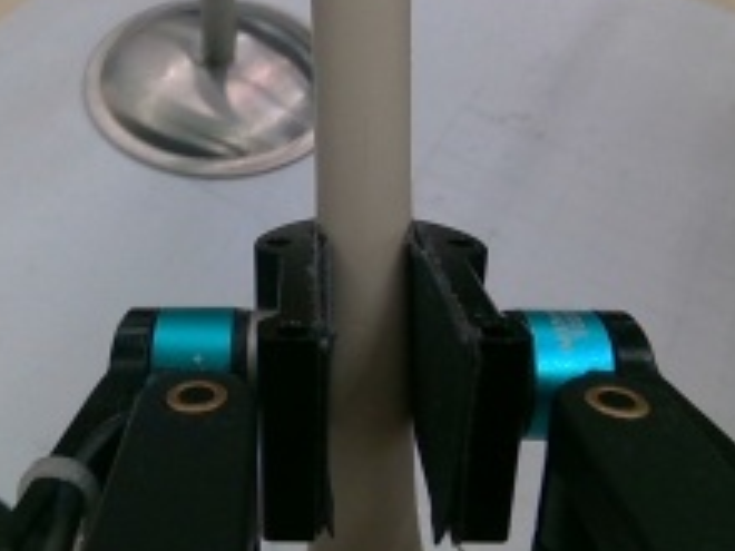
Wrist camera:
closer one? the handle at pixel (355, 101) / the surface at (225, 165)
a) the handle at pixel (355, 101)
b) the surface at (225, 165)
a) the handle at pixel (355, 101)
closer one? the surface at (292, 155) / the surface at (476, 415)
a) the surface at (476, 415)
b) the surface at (292, 155)
a) the surface at (476, 415)
closer one? the surface at (435, 409) / the surface at (506, 38)
a) the surface at (506, 38)
b) the surface at (435, 409)
b) the surface at (435, 409)
closer one? the surface at (359, 15) / the surface at (18, 131)
a) the surface at (359, 15)
b) the surface at (18, 131)
a) the surface at (359, 15)
How far from the surface at (359, 15) is the surface at (18, 131)?
a) 97 millimeters
b) 53 millimeters
c) 326 millimeters
d) 178 millimeters
c) 326 millimeters
